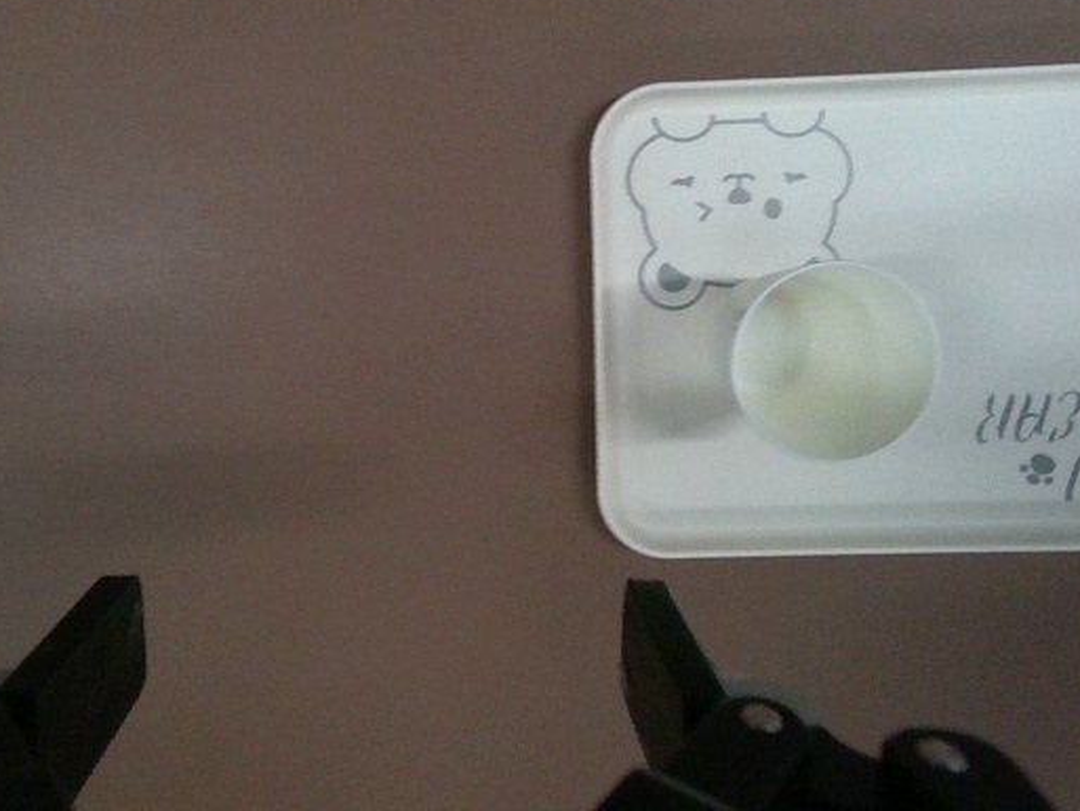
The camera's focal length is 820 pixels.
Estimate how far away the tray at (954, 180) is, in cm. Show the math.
Actual size ≈ 22.2 cm
Edge pixels: (845, 76), (852, 550)
Size in pixels = √((852 − 845)² + (550 − 76)²) = 474 px
Distance = focal length × actual size ÷ size in pixels = 820 × 22.2 ÷ 474 = 38.4 cm
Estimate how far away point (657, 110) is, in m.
0.377
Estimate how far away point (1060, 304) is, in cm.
37.5
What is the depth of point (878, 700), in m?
0.396
